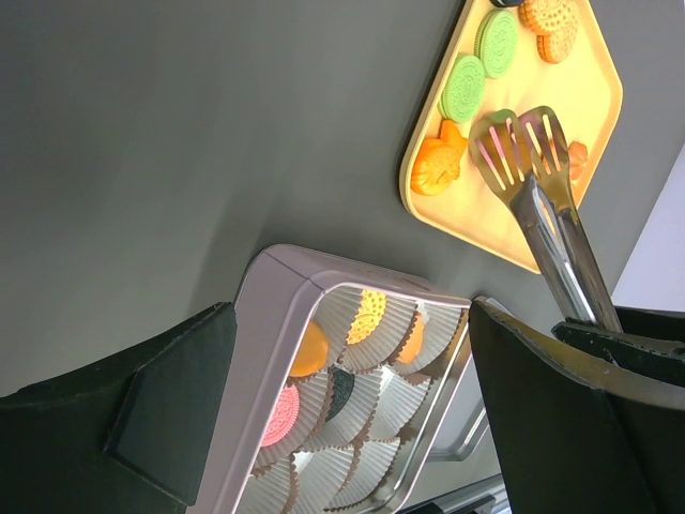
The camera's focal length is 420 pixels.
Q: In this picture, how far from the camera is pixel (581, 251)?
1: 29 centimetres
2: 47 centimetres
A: 1
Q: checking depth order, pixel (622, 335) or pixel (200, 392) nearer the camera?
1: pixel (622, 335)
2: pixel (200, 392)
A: 2
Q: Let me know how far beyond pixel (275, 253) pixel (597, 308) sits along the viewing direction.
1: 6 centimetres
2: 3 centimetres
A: 1
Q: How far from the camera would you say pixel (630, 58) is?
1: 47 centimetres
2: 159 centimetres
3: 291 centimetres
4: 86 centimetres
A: 1
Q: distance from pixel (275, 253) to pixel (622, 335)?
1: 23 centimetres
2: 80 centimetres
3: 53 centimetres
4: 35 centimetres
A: 1
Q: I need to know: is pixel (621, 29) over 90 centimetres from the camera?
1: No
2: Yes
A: 1
